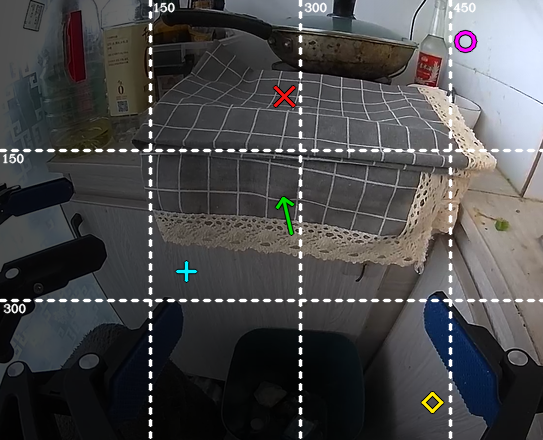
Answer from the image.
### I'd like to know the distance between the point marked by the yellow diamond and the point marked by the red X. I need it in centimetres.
47.6 cm

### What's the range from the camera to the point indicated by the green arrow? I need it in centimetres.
31.9 cm

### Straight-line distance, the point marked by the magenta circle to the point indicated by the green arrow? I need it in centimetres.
56.2 cm

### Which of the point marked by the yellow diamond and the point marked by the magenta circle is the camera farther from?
the point marked by the magenta circle

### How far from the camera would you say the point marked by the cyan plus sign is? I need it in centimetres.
46.1 cm

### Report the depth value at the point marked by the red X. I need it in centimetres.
41.6 cm

